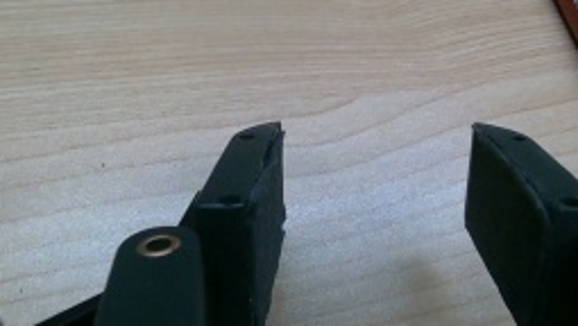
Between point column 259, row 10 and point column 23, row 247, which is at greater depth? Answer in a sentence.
I'd go with point column 259, row 10.
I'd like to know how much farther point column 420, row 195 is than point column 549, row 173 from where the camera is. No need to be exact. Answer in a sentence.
It's 53mm deeper.
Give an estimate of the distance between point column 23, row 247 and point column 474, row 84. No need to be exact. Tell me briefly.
Somewhere around 130mm.
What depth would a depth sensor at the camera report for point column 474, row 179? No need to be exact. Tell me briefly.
Somewhere near 93mm.
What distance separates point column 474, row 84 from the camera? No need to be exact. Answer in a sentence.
The depth is 148mm.
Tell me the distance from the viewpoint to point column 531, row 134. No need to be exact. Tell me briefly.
Somewhere near 139mm.
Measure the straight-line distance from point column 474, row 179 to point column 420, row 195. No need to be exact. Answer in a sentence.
The distance is about 36mm.
